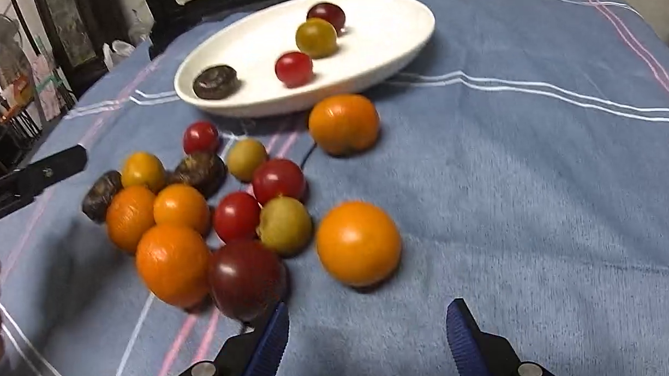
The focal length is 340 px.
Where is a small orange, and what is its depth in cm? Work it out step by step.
Location: (344, 123)
Edge pixels: (309, 130), (379, 118)
Apparent span = sqrt((379 - 309)^2 + (130 - 118)^2) = 71 px
Physical span: about 4.2 cm
Distance from the camera = focal length * physical span / apparent span = 340 * 4.2 / 71 = 20.1 cm
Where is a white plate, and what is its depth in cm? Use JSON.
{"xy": [386, 29], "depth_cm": 30.6}
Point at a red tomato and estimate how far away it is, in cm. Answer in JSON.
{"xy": [237, 212], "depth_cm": 16.9}
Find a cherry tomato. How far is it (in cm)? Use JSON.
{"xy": [292, 66], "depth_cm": 24.4}
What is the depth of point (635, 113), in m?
0.196
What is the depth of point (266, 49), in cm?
32.9
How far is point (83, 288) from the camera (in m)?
0.177
